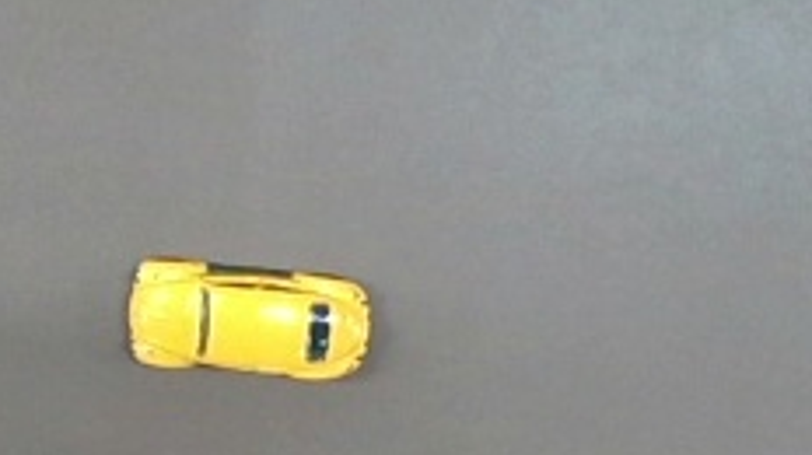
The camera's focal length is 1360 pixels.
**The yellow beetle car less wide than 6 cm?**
Yes

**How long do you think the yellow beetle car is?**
10 cm

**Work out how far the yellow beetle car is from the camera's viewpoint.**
57 cm

